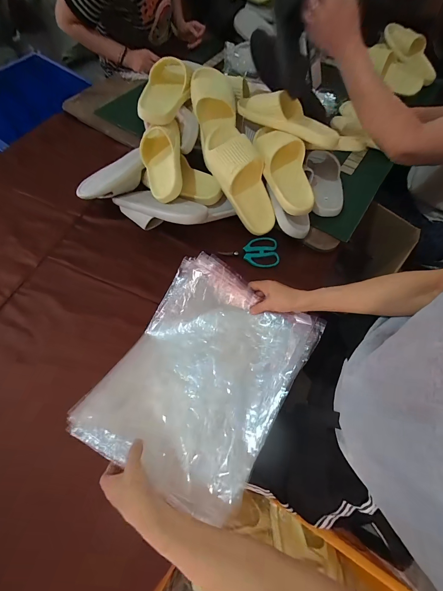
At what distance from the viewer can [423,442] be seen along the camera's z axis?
0.792 feet

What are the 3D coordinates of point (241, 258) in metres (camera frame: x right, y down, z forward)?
(0.052, -0.089, 0.646)

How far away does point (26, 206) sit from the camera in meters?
0.753

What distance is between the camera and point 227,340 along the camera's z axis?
56.0 cm

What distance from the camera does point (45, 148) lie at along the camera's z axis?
81.3cm

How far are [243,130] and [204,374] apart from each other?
616 millimetres

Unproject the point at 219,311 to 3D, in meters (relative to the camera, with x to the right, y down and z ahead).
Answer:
(-0.002, 0.036, 0.574)

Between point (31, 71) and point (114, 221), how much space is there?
3.372 feet

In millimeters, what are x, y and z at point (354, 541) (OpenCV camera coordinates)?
(272, 498, 533)

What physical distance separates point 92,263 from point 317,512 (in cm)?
68.1

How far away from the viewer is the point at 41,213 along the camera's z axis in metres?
0.741

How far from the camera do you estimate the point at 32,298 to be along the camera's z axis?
632mm

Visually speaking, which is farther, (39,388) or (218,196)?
(218,196)

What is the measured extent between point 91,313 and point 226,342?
0.306 metres

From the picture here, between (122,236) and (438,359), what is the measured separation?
65.8 centimetres

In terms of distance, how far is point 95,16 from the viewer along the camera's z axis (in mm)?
991

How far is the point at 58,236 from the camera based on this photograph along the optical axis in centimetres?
69.9

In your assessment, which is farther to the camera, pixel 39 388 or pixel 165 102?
pixel 165 102

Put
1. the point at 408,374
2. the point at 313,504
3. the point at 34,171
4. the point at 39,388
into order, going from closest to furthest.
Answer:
the point at 408,374, the point at 313,504, the point at 39,388, the point at 34,171

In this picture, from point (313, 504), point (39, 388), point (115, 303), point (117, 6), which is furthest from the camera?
point (117, 6)

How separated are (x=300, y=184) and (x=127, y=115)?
2.313 feet

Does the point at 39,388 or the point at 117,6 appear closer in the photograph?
the point at 39,388

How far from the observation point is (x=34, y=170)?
2.579 ft
